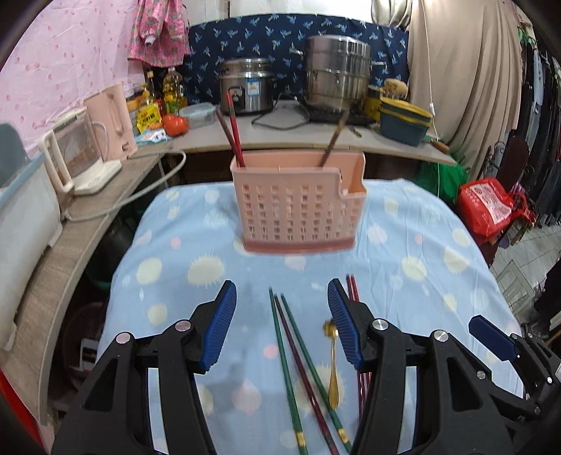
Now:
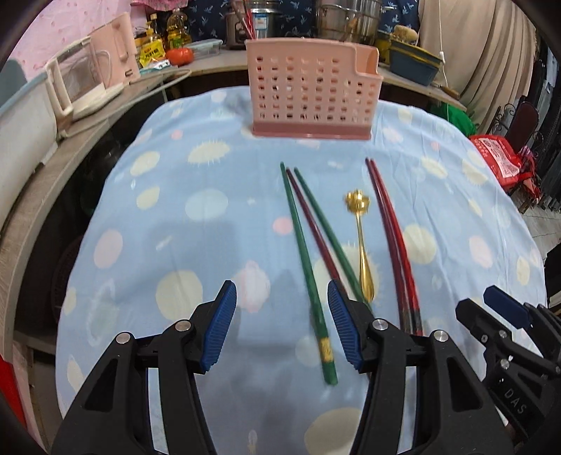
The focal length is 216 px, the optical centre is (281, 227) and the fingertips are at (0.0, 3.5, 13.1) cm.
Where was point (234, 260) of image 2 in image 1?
[234, 379]
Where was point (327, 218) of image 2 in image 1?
[306, 345]
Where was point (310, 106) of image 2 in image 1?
[295, 228]
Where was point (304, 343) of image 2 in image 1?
[285, 434]
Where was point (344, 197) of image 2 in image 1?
[322, 325]
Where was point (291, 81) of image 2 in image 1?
[277, 208]
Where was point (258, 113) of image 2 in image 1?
[248, 233]
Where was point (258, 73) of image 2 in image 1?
[245, 201]
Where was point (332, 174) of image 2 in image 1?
[315, 297]
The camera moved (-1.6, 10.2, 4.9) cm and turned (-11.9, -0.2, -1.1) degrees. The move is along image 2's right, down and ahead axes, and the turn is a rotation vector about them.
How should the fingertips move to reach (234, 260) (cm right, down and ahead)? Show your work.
In image 1: (234, 379)
Lens distortion: too large to triangulate
Depth by eye ≈ 18.7 cm
Right of the camera = (x - centre x) · depth / focal length = (234 - 281) · 18.7 / 216 = -4.1 cm
Down from the camera = (y - centre y) · depth / focal length = (260 - 227) · 18.7 / 216 = 2.9 cm
From the fingertips = (right, down, depth) - fingertips = (-4.1, 2.9, 18.7) - (0.0, 3.5, 13.1) = (-4.1, -0.6, 5.6) cm
Between the fingers? no
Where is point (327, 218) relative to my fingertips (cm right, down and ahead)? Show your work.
In image 1: (306, 345)
Lens distortion: too large to triangulate
Depth by eye ≈ 21.3 cm
Right of the camera ≈ 4.7 cm
Down from the camera ≈ -0.8 cm
From the fingertips = (right, down, depth) - fingertips = (4.7, -0.8, 21.3) - (0.0, 3.5, 13.1) = (4.7, -4.3, 8.2) cm
Between the fingers? no
